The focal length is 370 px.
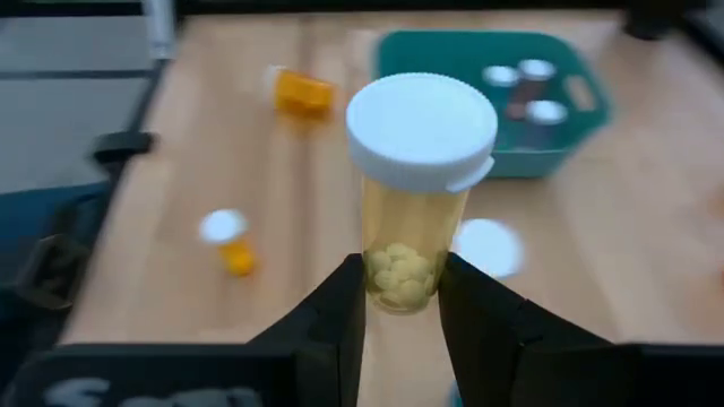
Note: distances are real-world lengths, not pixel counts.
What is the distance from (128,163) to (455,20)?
1.531 ft

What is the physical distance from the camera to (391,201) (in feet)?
0.22

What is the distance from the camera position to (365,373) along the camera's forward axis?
0.26m

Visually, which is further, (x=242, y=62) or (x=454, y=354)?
(x=242, y=62)

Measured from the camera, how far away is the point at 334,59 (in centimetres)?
47.1

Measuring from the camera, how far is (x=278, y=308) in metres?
0.28

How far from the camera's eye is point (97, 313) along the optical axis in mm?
276

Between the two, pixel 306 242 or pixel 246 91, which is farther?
pixel 246 91

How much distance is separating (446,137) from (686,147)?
1.565 ft

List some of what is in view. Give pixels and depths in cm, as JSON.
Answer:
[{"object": "medicine bottle", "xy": [415, 193], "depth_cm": 6.2}]

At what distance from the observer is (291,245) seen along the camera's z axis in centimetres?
31.3

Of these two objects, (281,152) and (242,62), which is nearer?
(281,152)

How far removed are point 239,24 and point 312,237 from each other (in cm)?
36.9

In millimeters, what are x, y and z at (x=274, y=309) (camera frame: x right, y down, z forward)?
(-69, 80, 282)

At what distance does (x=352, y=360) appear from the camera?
0.251ft

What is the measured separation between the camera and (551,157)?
32.2 cm

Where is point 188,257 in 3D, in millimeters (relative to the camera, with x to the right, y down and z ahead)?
(-147, 44, 305)

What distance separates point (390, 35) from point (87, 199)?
1.063ft
